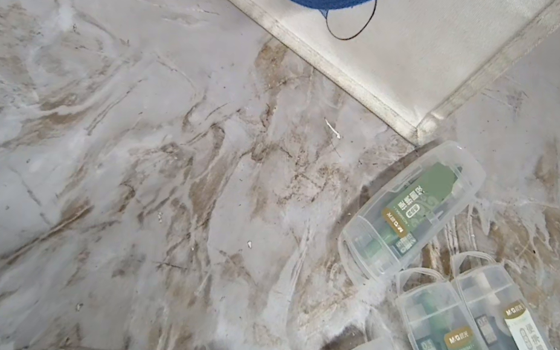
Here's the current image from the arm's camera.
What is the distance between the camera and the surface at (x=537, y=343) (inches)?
Somewhere near 10.8 in.
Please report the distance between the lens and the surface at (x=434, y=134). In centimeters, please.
Approximately 34.2 cm.
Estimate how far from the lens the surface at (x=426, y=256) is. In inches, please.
I'd say 11.7 in.
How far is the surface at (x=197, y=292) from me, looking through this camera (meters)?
Looks like 0.241 m.
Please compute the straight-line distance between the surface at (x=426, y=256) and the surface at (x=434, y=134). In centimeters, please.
Close to 9.9 cm.
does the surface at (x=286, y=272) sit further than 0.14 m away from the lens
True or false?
True
